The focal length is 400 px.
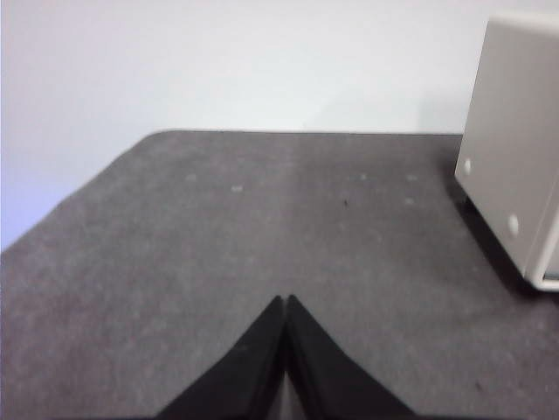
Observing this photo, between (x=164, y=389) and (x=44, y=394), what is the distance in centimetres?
7.8

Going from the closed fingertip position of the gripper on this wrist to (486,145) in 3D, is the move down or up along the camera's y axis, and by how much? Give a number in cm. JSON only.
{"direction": "up", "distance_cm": 9.3}

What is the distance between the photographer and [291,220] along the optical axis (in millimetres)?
450

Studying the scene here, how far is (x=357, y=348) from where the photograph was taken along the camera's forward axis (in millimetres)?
288

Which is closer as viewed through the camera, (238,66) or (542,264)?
(542,264)

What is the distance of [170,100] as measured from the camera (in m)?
0.706

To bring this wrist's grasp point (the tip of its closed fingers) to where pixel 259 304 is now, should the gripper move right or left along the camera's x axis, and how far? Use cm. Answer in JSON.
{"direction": "left", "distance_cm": 2.3}

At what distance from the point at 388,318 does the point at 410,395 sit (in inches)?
2.68

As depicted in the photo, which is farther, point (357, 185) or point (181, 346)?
point (357, 185)

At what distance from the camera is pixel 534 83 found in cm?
30.3

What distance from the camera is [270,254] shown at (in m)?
0.394

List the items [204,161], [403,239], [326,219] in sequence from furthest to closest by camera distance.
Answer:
[204,161]
[326,219]
[403,239]

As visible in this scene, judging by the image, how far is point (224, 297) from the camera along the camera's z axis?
0.339 meters

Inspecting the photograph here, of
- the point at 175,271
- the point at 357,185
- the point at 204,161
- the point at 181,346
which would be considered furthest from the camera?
the point at 204,161

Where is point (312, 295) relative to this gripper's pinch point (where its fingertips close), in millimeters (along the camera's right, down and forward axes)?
(21, 43, 216)

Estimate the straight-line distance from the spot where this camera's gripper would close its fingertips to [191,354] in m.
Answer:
0.190

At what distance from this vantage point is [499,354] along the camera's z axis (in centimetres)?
28.2

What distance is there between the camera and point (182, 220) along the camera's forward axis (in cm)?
45.1

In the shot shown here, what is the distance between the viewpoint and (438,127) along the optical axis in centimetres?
71.0

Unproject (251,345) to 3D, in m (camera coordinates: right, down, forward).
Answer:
(-0.008, 0.031, 0.090)

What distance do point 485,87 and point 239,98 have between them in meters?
0.420

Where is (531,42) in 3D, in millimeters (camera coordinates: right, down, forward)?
(191, -131, 309)

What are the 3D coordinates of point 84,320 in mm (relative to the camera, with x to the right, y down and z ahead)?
(-159, 87, 315)

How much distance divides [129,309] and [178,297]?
3.9cm

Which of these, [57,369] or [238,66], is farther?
[238,66]

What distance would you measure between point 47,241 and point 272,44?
44.8 centimetres

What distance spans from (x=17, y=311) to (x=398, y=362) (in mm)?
302
